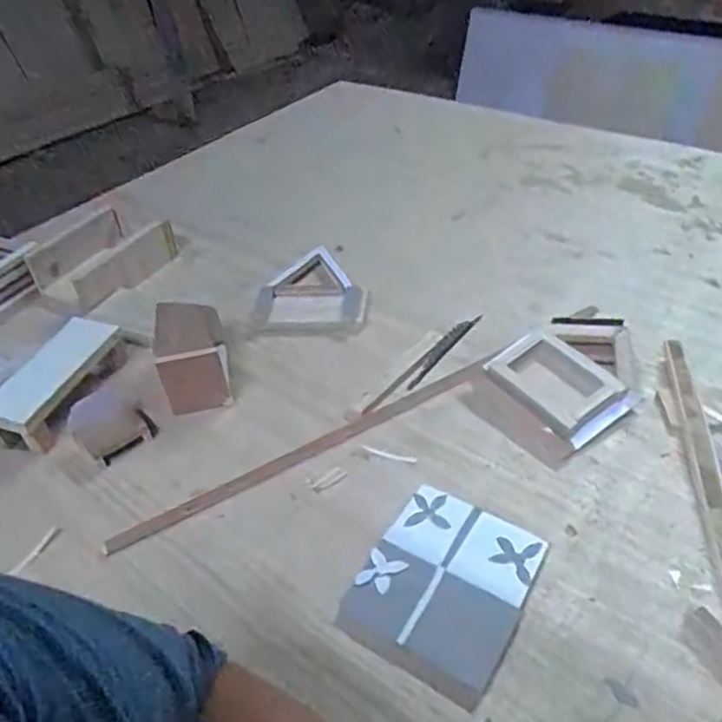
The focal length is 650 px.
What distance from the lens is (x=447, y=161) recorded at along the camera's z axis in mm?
1294

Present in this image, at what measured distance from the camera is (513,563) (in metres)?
0.54

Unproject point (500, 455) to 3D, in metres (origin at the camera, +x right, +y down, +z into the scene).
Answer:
(0.136, 0.092, 0.636)

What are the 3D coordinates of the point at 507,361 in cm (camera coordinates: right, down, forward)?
(15.7, 0.0, 70.2)

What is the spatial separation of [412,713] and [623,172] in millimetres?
903

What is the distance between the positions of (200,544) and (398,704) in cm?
21.8

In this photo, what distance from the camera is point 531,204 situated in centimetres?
98.9

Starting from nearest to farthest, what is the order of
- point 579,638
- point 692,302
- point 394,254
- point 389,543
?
point 579,638
point 389,543
point 692,302
point 394,254

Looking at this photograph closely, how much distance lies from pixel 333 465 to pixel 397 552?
0.391 ft

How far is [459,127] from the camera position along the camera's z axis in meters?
1.21

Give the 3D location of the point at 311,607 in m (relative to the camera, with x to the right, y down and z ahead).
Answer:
(-0.041, 0.200, 0.532)

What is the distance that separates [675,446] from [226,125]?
1009 mm

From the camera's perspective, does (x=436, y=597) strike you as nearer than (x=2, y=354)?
Yes

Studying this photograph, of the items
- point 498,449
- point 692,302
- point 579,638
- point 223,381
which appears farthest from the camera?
point 692,302

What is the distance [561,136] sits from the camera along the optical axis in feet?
3.78

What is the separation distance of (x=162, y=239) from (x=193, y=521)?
1.373 ft

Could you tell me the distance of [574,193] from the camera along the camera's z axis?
3.395ft

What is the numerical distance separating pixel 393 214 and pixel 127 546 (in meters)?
1.03

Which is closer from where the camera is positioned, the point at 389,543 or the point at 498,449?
the point at 389,543

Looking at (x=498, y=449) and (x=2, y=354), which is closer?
(x=498, y=449)

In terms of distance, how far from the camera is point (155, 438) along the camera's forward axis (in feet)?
2.23

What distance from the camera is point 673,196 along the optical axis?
1.01 metres

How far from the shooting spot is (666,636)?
0.50 metres
